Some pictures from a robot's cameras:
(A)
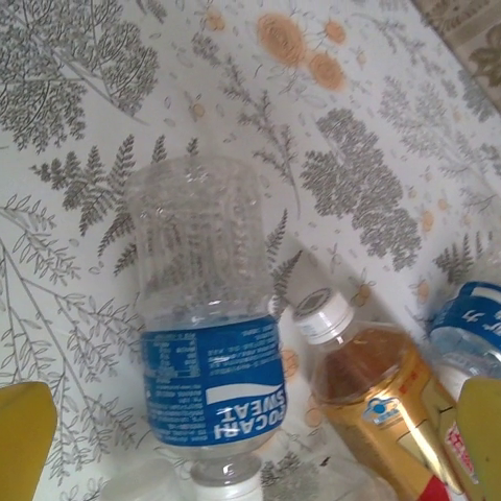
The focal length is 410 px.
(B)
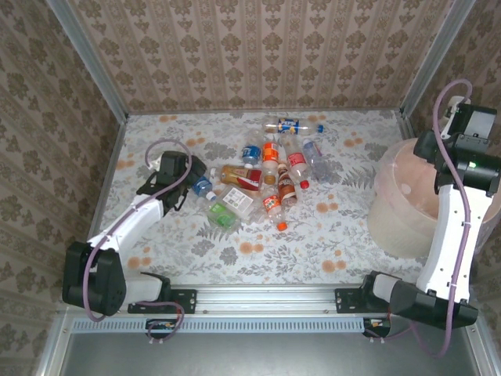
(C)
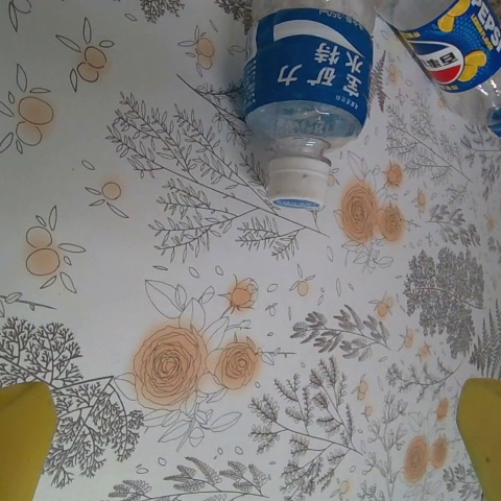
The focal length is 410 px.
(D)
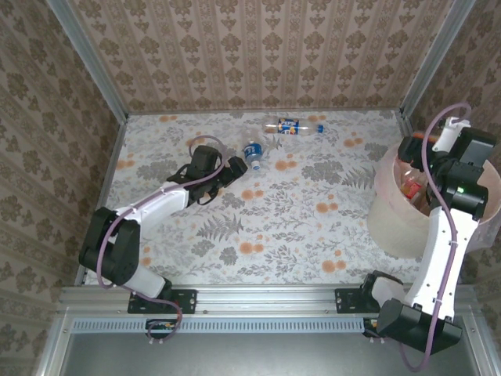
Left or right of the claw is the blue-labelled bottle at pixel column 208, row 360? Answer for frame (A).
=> left
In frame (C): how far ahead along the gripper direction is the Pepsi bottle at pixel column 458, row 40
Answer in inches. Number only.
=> 10.3
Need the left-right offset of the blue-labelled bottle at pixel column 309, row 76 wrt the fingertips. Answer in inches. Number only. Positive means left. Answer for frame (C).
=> -1.0
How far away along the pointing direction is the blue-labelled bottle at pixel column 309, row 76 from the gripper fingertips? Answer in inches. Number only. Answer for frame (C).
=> 5.2
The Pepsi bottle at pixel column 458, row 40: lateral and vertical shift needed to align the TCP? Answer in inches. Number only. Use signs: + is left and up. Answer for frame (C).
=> [-5.9, 3.2]
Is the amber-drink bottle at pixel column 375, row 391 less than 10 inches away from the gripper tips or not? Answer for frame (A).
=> yes
